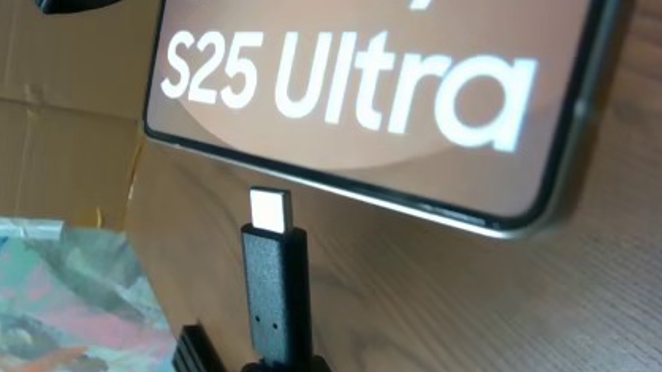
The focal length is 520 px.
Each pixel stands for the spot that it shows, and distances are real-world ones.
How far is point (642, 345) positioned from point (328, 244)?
23.7cm

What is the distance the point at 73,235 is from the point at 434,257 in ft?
2.39

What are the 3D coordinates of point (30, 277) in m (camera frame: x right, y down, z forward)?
(-0.533, 0.163, 0.847)

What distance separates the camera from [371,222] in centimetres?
40.3

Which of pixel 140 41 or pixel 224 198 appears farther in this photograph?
pixel 140 41

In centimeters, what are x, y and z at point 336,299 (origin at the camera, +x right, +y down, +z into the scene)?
(0.3, 9.5, 42.4)

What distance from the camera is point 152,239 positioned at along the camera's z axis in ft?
2.52

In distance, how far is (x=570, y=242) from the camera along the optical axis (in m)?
0.29

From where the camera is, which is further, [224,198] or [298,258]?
[224,198]

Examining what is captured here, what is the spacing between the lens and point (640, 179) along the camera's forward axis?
26.5 cm

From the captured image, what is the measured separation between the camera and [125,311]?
0.98m

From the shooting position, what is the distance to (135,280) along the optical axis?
38.07 inches

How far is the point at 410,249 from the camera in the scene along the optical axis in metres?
0.37

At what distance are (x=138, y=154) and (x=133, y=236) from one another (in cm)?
14.1

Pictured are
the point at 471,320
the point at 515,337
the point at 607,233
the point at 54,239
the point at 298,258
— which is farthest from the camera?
the point at 54,239

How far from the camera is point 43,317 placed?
893 millimetres

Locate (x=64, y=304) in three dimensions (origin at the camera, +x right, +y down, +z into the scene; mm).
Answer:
(-503, 224, 906)

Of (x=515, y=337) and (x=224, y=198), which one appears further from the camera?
(x=224, y=198)

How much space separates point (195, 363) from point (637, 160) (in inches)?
18.81

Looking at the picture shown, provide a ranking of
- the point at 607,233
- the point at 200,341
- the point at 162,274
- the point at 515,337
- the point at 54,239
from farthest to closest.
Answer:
the point at 54,239 > the point at 162,274 > the point at 200,341 > the point at 515,337 > the point at 607,233

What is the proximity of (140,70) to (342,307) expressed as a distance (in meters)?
0.57

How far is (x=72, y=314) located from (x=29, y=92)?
438 millimetres

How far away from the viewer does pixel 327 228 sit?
443mm
